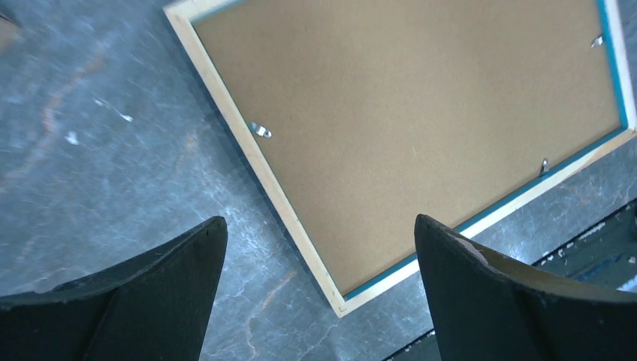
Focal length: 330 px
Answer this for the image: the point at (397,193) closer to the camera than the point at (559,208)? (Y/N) Y.
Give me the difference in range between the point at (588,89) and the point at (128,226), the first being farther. 8.3 cm.
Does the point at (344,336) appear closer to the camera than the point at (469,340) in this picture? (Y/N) N.
